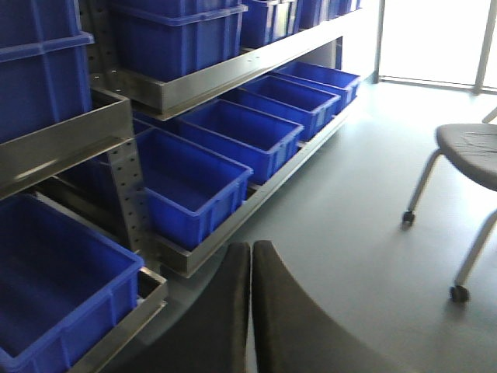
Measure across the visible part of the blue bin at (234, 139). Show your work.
Physical size ≈ 51.7 cm
Opposite edges: (180, 121), (289, 158)
Size in the image = sqrt((289 - 180)^2 + (158 - 121)^2) = 115 px
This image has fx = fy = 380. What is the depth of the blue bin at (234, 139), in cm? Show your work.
Distance from the camera = focal length * physical size / size in the image = 380 * 51.7 / 115 = 170.8 cm
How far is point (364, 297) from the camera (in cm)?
133.8
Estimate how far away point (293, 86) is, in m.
2.26
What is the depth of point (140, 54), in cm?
98.3
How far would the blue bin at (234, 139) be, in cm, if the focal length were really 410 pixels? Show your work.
Distance from the camera = focal length * physical size / size in the image = 410 * 51.7 / 115 = 184.3 cm
